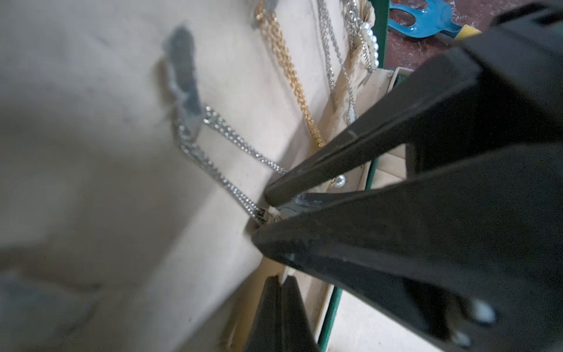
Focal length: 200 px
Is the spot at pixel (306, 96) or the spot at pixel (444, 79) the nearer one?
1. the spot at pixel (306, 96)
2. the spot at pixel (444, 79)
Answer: 2
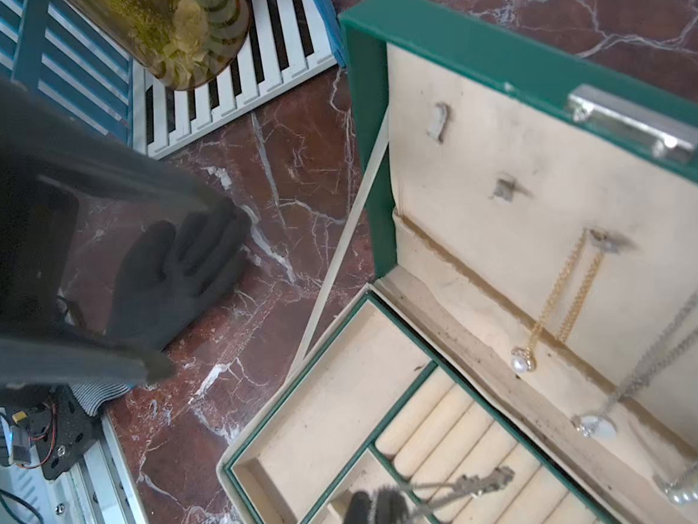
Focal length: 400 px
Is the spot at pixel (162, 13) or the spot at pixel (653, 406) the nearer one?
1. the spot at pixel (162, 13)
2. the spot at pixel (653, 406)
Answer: 2
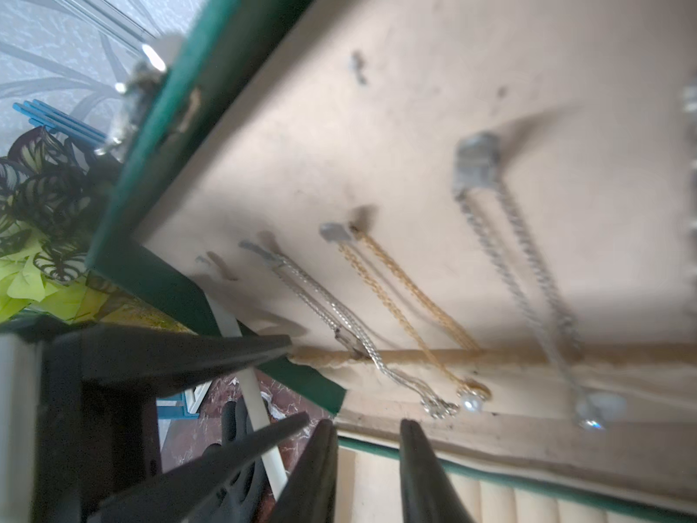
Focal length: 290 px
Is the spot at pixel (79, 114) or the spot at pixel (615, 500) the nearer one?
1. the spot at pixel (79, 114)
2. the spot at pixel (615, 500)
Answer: 2
